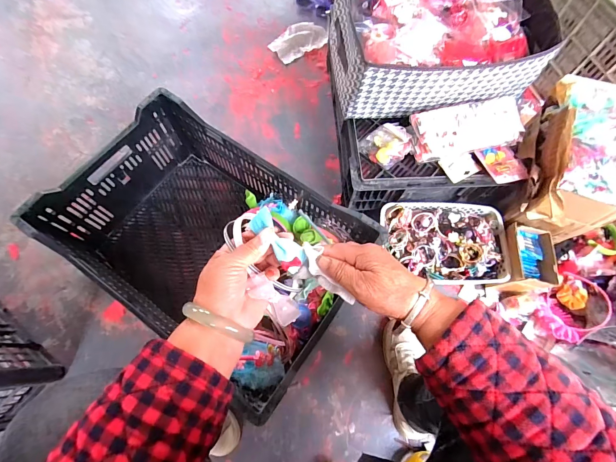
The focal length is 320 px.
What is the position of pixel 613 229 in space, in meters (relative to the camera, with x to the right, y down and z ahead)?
(0.815, -0.004, 0.851)

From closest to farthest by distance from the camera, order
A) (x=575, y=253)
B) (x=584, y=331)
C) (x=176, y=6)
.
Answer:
(x=584, y=331) < (x=575, y=253) < (x=176, y=6)

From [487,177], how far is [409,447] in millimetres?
611

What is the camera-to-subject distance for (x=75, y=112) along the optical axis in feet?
3.213

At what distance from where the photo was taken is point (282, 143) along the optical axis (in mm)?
963

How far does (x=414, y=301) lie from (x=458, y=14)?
0.659 m

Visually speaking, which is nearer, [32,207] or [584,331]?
[32,207]

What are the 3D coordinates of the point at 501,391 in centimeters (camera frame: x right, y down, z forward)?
(15.0, 12.4, 24.8)

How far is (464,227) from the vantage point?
0.777m

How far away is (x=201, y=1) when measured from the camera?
118.6cm

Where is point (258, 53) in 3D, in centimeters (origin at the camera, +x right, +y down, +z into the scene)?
(-16.8, -60.4, 108.6)

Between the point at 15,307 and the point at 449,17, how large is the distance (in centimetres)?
118.4

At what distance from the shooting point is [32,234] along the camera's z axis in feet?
1.938

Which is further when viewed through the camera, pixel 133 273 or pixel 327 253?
pixel 133 273

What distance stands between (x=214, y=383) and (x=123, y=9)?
4.570 feet

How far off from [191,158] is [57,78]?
560 mm

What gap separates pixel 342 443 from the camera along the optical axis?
0.687 m

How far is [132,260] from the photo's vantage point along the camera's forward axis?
851 millimetres

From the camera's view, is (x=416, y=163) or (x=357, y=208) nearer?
(x=416, y=163)

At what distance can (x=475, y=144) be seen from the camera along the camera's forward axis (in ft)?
2.395

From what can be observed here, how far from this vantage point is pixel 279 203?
73.3cm

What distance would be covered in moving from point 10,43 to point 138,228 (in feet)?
2.780

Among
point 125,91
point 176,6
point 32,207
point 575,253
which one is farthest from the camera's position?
point 176,6
